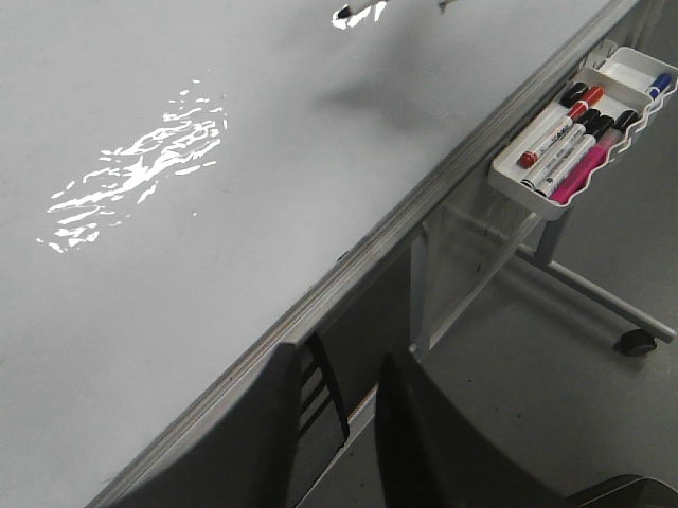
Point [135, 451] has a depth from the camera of 10.1 in.
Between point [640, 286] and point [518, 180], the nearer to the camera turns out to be point [518, 180].
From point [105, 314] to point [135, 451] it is 2.7 in.
